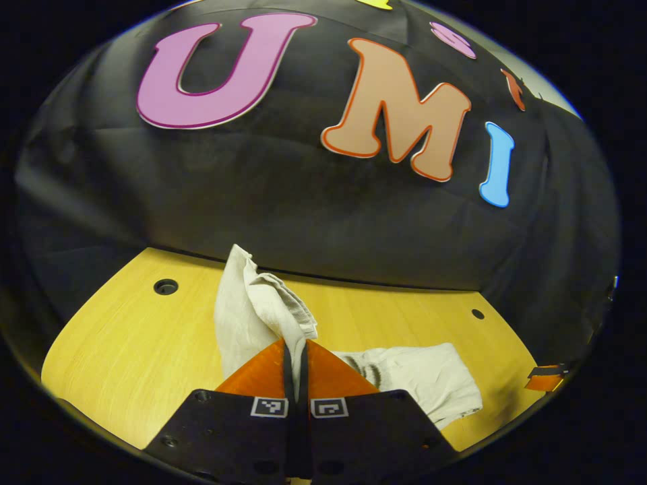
Q: What's the distance from my viewpoint to pixel (424, 308) (cm)? Digits only.
A: 50.0
Q: Hey, which is nearer the camera, pixel (471, 240) or pixel (142, 145)?
A: pixel (142, 145)
Q: what's the real distance pixel (205, 177) to pixel (312, 409)
Use cm. Digits only.
A: 38.2
Q: Which is nearer to the camera, would you say: pixel (337, 254) or pixel (304, 163)?
A: pixel (304, 163)
Q: Nearer to camera: pixel (312, 409), or pixel (205, 177)?
A: pixel (312, 409)
